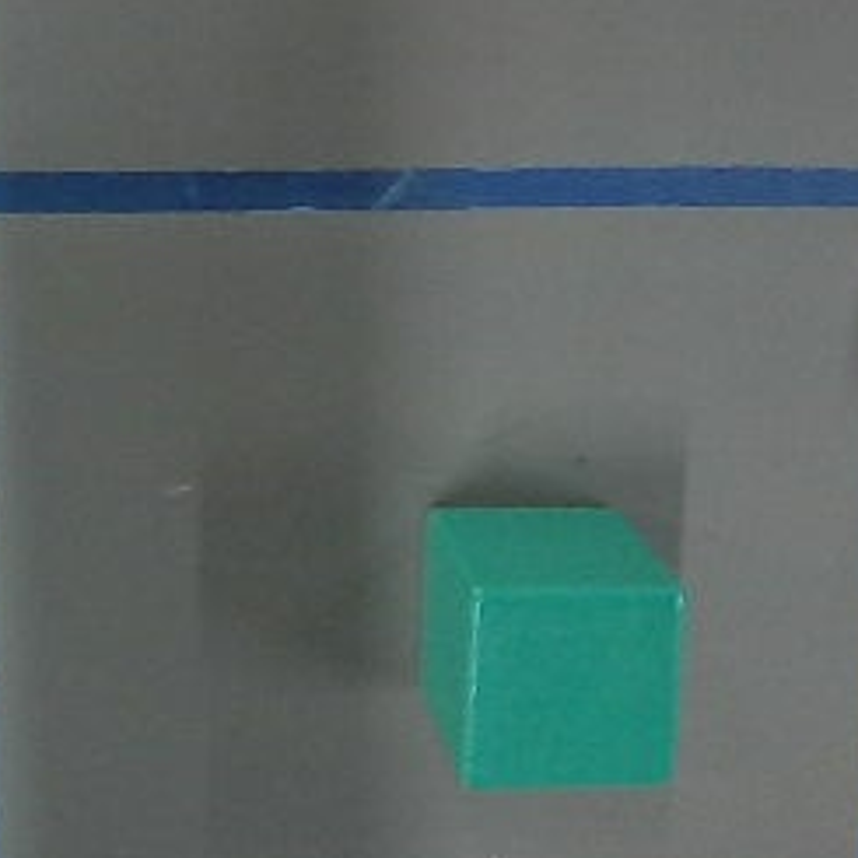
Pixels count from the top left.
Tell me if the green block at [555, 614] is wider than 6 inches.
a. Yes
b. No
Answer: b
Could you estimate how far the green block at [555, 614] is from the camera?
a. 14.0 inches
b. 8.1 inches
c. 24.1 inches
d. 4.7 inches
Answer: a
